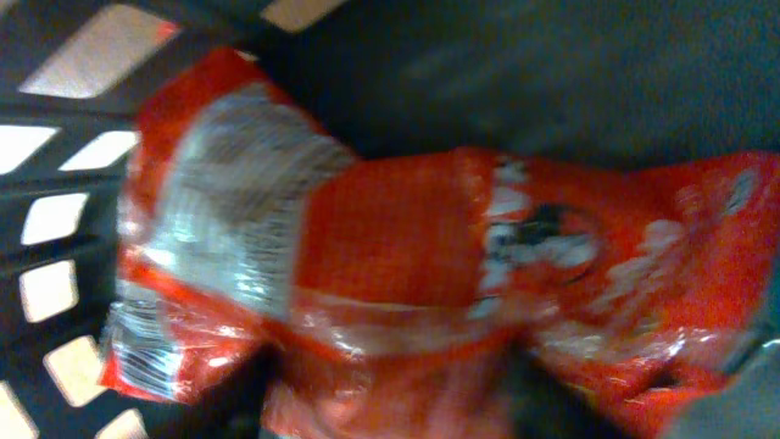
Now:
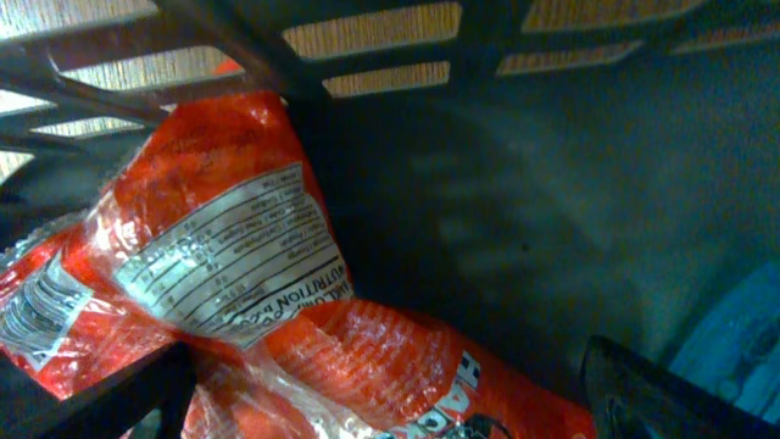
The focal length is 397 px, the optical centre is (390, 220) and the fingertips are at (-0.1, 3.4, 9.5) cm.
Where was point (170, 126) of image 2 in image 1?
[146, 117]
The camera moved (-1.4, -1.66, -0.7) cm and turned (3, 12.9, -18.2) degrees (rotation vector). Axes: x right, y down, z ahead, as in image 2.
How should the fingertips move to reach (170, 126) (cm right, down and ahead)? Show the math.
In image 1: (146, 117)
Lens distortion: small
With the camera's turn undone = (146, 117) rotated by (-3, -12.9, 18.2) degrees = (61, 26)
Disparity in x = 61 - 170 = -109 px
Pixels from centre = 61 - 390 = -329 px
Depth = (focal length × move right - pixels from centre × move ahead) / disparity = (397 × (-1.4) - (-329) × (-0.7)) / (-109) = (-555.8 - 230.3) / (-109) = -786.1 / (-109) = 7.2 cm
Right of the camera = (x - centre x) × depth / focal length = (170 - 390) × 7.2 / 397 = -4.0 cm
Down from the camera = (y - centre y) × depth / focal length = (126 - 220) × 7.2 / 397 = -1.7 cm
Offset = (right, down, depth) - fingertips = (-4.0, -1.7, 7.2) - (-0.1, 3.4, 9.5) = (-3.9, -5.1, -2.3) cm
Would closing now pinch that exact spot? no
